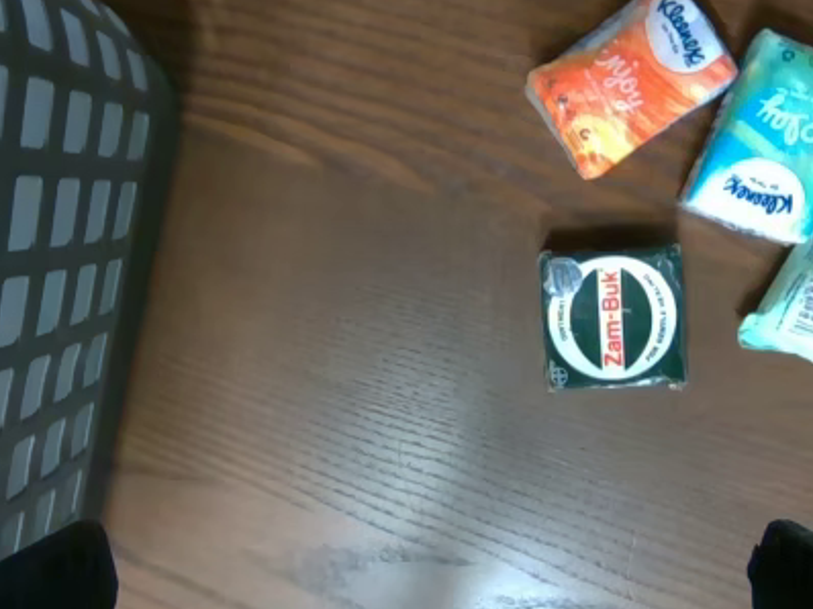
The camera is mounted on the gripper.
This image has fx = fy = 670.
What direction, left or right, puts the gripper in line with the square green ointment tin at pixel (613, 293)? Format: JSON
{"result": "right"}
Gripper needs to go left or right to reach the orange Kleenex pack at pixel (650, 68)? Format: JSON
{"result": "right"}
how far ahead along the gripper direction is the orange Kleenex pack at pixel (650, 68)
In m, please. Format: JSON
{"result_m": 0.216}
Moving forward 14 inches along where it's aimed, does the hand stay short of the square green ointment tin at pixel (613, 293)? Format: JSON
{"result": false}
